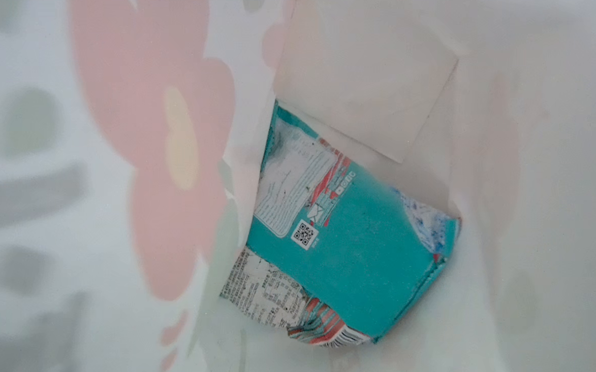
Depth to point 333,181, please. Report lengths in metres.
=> 0.206 m
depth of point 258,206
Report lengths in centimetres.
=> 20.8 cm
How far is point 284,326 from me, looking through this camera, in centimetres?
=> 20.3 cm
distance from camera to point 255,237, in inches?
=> 8.2 in
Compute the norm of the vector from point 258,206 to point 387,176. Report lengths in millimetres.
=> 91 mm
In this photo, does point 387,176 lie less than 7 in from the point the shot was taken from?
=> no
